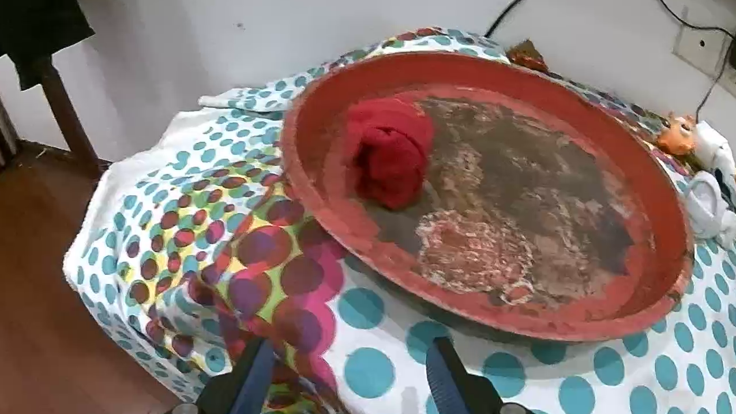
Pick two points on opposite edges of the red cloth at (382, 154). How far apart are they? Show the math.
Real span ≈ 4.8 cm
Opposite edges: (347, 154), (428, 154)
Span in pixels = 428 − 347 = 81 px
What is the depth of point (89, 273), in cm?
35.3
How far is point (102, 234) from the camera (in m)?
0.375
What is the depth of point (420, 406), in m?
0.147
